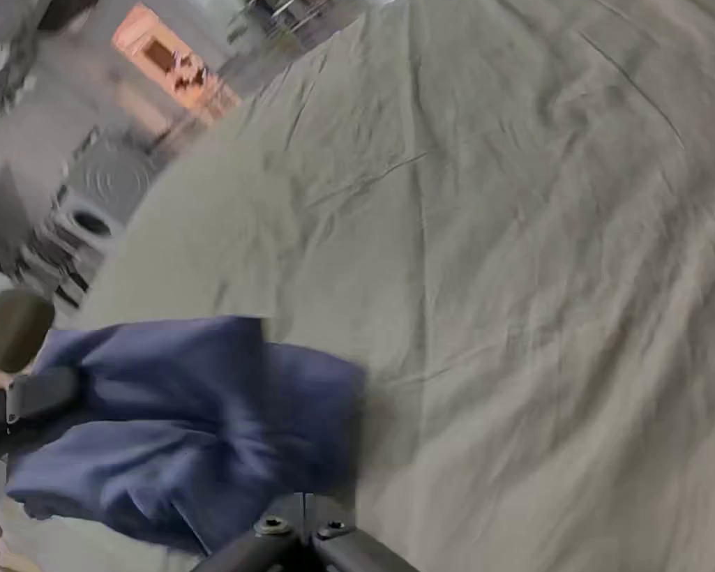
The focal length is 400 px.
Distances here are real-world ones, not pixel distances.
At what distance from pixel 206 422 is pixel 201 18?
751.5 cm

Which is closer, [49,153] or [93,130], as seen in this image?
[49,153]

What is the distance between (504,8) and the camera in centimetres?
45.1

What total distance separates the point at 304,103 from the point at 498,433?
2.142 ft

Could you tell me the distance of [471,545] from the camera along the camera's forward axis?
15.2 centimetres

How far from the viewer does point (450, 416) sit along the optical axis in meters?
0.199

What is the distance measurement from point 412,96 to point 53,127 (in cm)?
808.1

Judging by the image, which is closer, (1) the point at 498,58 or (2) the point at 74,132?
(1) the point at 498,58

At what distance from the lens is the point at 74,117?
586.9 cm

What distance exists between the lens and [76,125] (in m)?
5.904

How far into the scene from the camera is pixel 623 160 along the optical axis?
0.222 m

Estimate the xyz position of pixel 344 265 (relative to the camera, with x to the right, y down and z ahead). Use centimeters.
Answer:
(-1.0, -1.7, 32.7)

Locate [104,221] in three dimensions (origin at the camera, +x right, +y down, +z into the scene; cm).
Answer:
(-175.2, -50.0, 238.2)

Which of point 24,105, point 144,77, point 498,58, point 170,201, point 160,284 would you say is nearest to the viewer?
point 498,58

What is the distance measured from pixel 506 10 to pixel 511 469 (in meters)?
0.558

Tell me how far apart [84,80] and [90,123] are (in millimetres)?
880

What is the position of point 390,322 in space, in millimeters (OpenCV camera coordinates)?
(23, 24, 263)

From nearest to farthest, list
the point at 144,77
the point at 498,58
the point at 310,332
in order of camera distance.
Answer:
1. the point at 310,332
2. the point at 498,58
3. the point at 144,77

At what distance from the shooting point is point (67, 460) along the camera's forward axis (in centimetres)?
17.8

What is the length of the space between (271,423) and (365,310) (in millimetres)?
112

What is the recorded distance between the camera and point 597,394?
0.529 ft

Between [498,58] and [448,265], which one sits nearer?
[448,265]

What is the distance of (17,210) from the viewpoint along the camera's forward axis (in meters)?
5.066
